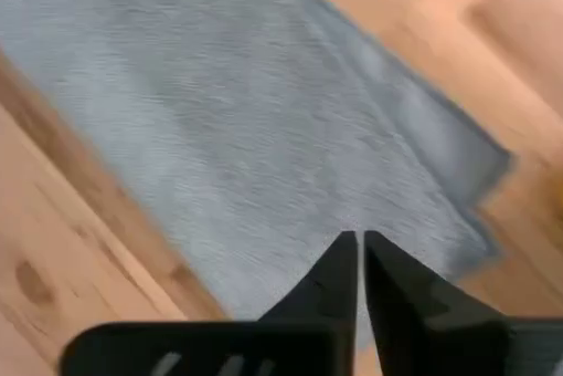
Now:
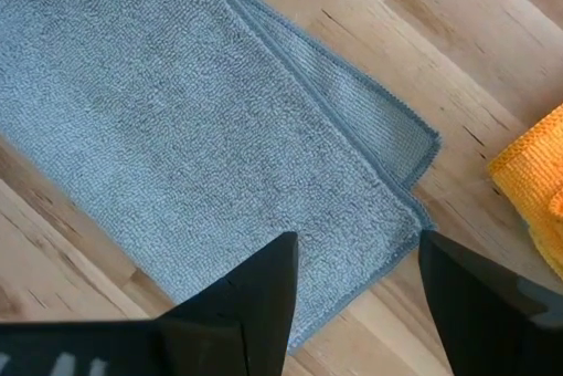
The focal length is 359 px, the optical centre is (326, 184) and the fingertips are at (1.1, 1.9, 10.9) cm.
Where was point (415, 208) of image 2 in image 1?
[478, 228]
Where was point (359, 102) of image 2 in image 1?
[428, 115]
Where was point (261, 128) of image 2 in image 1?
[325, 134]
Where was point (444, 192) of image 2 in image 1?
[506, 214]
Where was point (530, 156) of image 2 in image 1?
out of view
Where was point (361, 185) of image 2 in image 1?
[424, 199]
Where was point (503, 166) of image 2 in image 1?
out of view
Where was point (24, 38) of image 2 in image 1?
[97, 25]
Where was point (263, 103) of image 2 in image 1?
[330, 108]
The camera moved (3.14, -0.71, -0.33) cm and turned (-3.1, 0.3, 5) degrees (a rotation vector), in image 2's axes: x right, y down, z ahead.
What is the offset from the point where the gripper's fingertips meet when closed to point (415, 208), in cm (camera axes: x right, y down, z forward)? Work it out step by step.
Same point in image 1: (478, 228)
Lens distortion: small
Corrected for the turn = (478, 228) rotated by (3.1, -0.3, -5) degrees = (478, 195)
Parallax in x = 478 − 415 = 63 px
Pixels from centre = 478 − 326 = 152 px
Depth = (focal length × move right − pixels from centre × move ahead) / parallax = (359 × 3.14 − 152 × (-0.33)) / 63 = (1127.26 − (-50.16)) / 63 = 1177.42 / 63 = 18.7 cm
Right of the camera = (x − centre x) × depth / focal length = (415 − 326) × 18.7 / 359 = 4.6 cm
Down from the camera = (y − centre y) × depth / focal length = (208 − 184) × 18.7 / 359 = 1.3 cm
From the fingertips = (right, down, depth) − fingertips = (4.6, 1.3, 18.7) − (1.1, 1.9, 10.9) = (3.5, -0.6, 7.8) cm
If I closed now, would that point be between the fingertips? no
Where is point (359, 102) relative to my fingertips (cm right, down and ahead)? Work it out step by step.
Same point in image 1: (428, 115)
Lens distortion: small
Corrected for the turn = (428, 115) rotated by (3.1, -0.3, -5) degrees = (420, 86)
Parallax in x = 420 − 359 = 61 px
Pixels from centre = 420 − 326 = 94 px
Depth = (focal length × move right − pixels from centre × move ahead) / parallax = (359 × 3.14 − 94 × (-0.33)) / 61 = (1127.26 − (-31.02)) / 61 = 1158.28 / 61 = 19.0 cm
Right of the camera = (x − centre x) × depth / focal length = (359 − 326) × 19.0 / 359 = 1.7 cm
Down from the camera = (y − centre y) × depth / focal length = (102 − 184) × 19.0 / 359 = -4.3 cm
From the fingertips = (right, down, depth) − fingertips = (1.7, -4.3, 19.0) − (1.1, 1.9, 10.9) = (0.6, -6.2, 8.1) cm
If I closed now, would that point be between the fingertips? no
